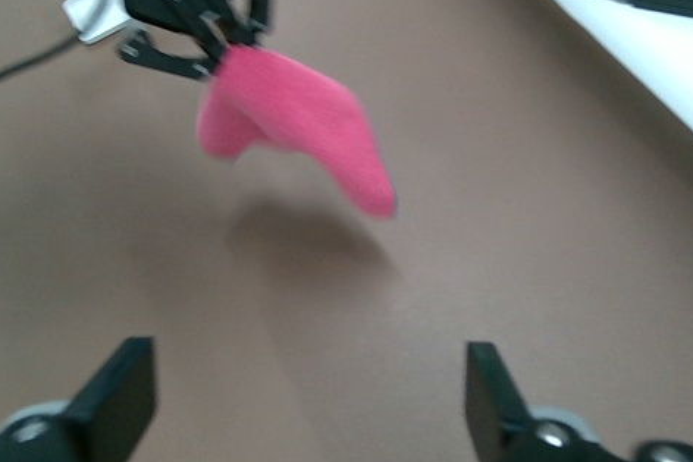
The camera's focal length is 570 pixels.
[request] The towel located at <298, 129> sits on which side of the fingers, left or right?
[reply] left
[request] Up or down, in the image from the gripper's camera, to point the fingers at the towel located at <298, 129>?
[reply] up
[request] tcp to the towel located at <298, 129> along the approach axis, how far
Report lengths in millimetres. A rough figure will do.
[reply] 286 mm
